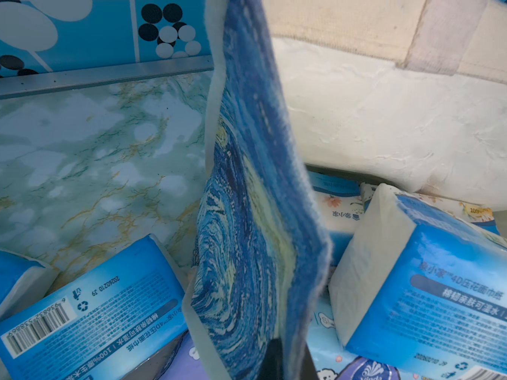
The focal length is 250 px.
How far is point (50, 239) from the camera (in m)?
0.266
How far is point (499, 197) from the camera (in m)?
0.223
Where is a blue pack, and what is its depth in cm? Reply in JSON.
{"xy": [82, 339], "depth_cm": 20.4}
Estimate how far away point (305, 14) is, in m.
0.110
